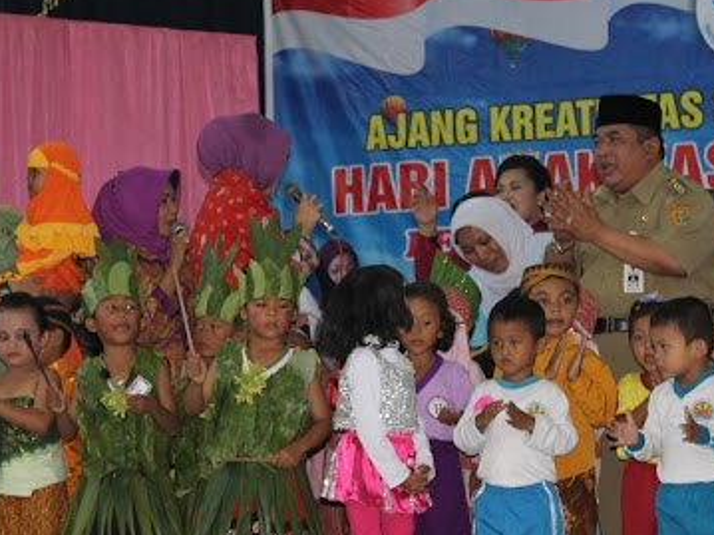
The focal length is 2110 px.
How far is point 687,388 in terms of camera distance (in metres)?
5.66

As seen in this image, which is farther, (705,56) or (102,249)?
(705,56)

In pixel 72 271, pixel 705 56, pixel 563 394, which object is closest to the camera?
pixel 563 394

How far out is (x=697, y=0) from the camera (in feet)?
31.1

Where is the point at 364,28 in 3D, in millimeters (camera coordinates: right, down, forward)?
(37, -1121, 9958)

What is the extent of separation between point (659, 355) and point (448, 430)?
710 millimetres

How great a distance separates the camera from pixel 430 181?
9.86 m

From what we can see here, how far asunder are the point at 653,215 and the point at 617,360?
0.46 m

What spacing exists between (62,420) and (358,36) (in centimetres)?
433

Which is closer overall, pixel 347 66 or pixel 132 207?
pixel 132 207

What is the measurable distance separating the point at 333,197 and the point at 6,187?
1529 mm

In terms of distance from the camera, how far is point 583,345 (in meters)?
6.16

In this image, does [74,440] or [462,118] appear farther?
[462,118]

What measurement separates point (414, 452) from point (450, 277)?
118 centimetres

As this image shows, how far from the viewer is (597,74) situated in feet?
31.6

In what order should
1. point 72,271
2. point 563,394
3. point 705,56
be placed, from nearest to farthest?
1. point 563,394
2. point 72,271
3. point 705,56

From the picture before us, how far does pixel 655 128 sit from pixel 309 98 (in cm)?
349

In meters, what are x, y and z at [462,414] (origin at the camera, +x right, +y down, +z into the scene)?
(0.29, 0.41, 5.91)

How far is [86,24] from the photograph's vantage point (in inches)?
394

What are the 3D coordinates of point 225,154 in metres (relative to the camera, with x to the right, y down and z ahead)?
(-0.42, -0.36, 6.69)

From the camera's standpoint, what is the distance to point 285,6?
10.1 m

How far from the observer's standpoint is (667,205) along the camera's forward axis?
21.4ft

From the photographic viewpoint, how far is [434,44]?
9.88 m
